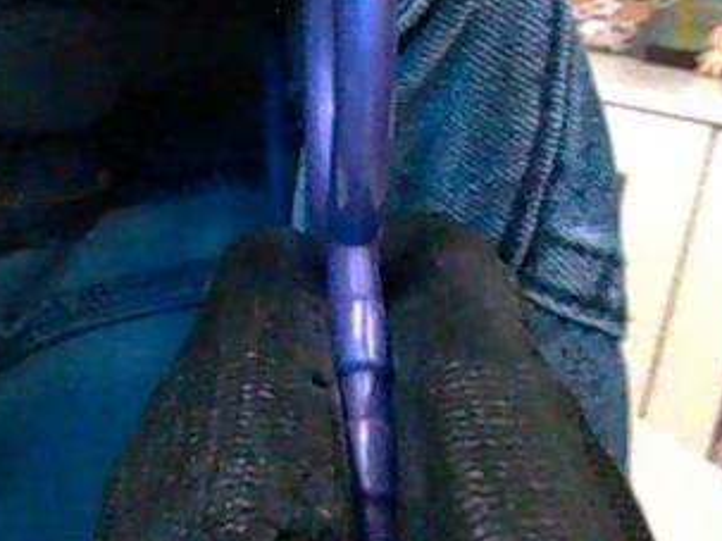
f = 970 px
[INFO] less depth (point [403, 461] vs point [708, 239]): Point [403, 461]
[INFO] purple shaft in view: Yes
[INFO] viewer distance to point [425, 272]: 0.085 metres
